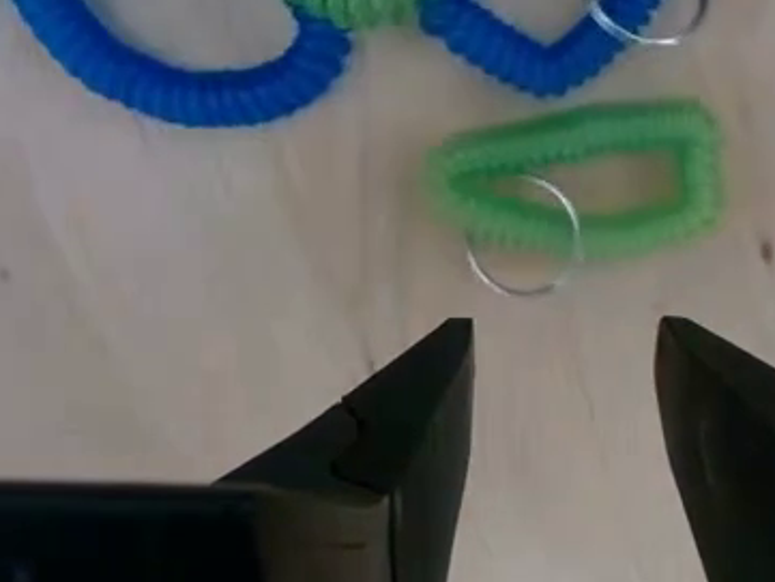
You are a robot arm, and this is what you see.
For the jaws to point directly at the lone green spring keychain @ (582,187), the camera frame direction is up.
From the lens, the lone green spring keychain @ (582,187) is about 5.4 inches away.
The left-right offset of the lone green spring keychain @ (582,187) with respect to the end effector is 0.4 inches right.
